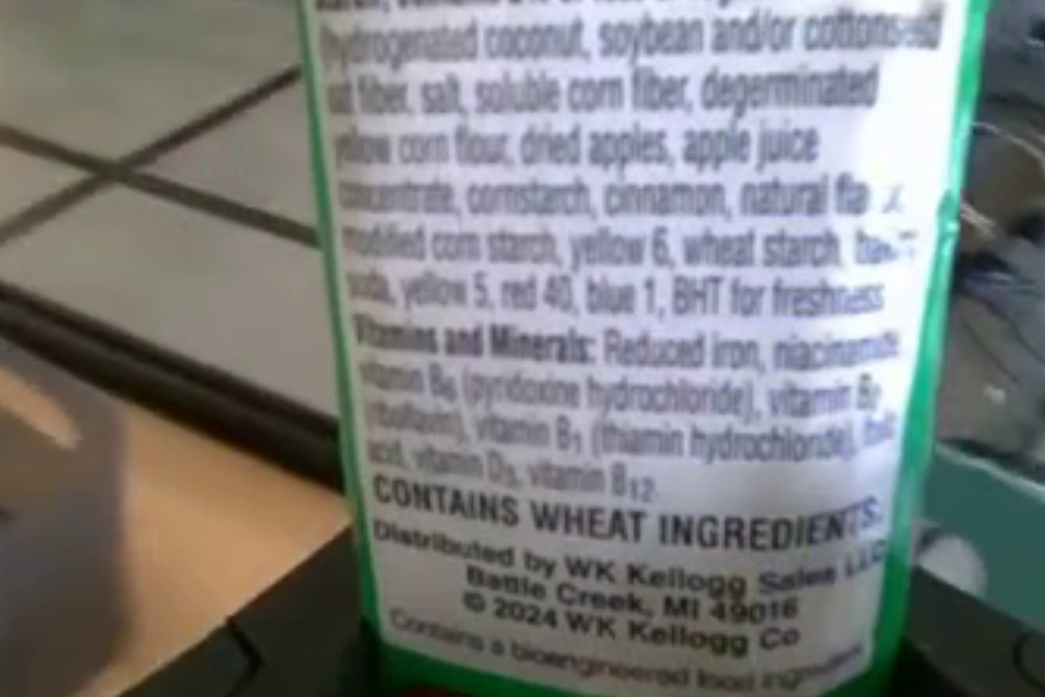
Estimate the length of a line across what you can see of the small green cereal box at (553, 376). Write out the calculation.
True span ≈ 4.0 cm
Edge pixels: (337, 376), (936, 376)
Span in pixels = 936 − 337 = 599 px
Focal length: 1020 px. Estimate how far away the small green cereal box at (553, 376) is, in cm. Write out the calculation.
Distance from the camera = focal length × true span ÷ span in pixels = 1020 × 4.0 ÷ 599 = 6.8 cm
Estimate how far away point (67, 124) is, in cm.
247.5
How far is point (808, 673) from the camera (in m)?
0.07
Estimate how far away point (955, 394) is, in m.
1.43
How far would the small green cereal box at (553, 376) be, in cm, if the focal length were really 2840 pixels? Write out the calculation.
Distance from the camera = focal length × true span ÷ span in pixels = 2840 × 4.0 ÷ 599 = 19.0 cm
